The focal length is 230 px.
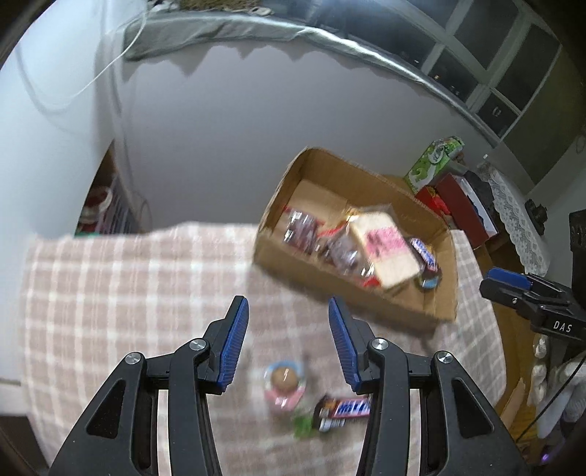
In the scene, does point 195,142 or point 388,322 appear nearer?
point 388,322

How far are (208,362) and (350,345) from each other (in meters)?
0.05

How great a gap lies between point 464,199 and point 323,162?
2.348 feet

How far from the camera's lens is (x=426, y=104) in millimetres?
545

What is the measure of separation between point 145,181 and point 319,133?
1.926ft

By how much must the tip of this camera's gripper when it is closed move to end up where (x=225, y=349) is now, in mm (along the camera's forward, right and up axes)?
(-54, -24, -5)

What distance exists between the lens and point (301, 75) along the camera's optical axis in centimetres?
44.8

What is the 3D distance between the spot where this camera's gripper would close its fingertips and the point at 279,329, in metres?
0.10

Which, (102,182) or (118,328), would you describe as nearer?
(118,328)

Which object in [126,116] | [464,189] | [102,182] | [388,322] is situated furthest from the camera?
[464,189]

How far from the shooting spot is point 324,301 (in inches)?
9.72

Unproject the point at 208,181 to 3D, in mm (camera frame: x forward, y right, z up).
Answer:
(705, -271, 211)

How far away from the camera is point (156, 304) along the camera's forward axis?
19.3cm

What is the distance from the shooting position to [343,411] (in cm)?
17.2

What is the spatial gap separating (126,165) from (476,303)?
38.56 inches

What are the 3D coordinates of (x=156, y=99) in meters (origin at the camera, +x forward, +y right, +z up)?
(0.405, -0.330, 0.359)

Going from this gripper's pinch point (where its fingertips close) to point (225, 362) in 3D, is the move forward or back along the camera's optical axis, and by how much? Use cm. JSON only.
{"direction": "back", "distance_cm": 5.9}

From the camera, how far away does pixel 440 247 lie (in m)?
0.30

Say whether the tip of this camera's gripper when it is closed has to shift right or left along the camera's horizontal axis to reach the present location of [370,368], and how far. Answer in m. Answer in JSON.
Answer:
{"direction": "right", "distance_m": 0.030}

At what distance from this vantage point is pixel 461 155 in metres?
0.70

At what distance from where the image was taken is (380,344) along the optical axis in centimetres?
7.5

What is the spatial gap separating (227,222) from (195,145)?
0.41 meters

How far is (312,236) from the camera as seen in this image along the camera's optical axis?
240 millimetres

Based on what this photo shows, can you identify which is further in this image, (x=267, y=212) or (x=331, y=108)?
(x=331, y=108)

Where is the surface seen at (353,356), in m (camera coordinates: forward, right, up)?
(0.074, 0.024, -0.042)

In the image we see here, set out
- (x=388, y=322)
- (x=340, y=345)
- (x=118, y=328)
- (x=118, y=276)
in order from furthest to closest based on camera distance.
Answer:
(x=388, y=322), (x=118, y=276), (x=118, y=328), (x=340, y=345)

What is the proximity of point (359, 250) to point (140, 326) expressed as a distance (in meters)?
0.25
